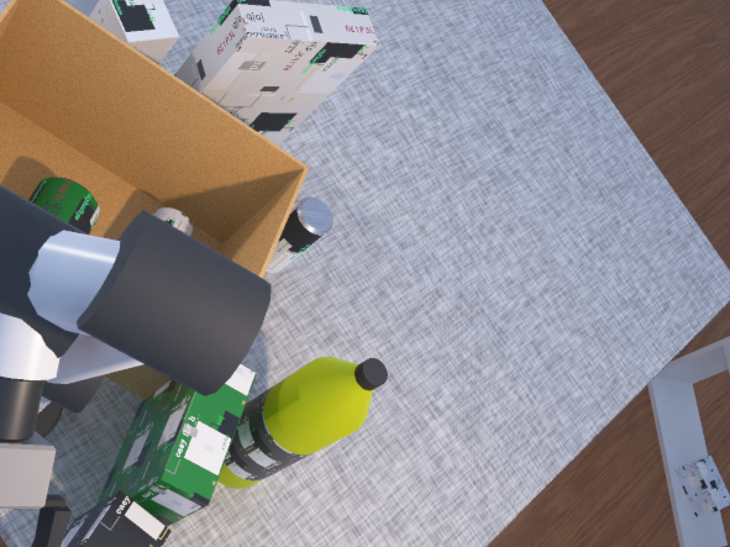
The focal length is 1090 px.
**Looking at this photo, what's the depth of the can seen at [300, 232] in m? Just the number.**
1.39

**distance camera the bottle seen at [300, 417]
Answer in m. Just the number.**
1.15

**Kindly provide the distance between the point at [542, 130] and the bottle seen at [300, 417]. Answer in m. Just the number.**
0.97

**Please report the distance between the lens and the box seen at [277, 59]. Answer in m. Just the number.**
1.29

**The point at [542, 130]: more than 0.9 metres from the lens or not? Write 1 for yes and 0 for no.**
1

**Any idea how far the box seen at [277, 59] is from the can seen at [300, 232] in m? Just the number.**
0.22

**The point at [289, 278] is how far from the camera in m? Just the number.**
1.50

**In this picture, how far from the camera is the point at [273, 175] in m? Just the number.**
1.32

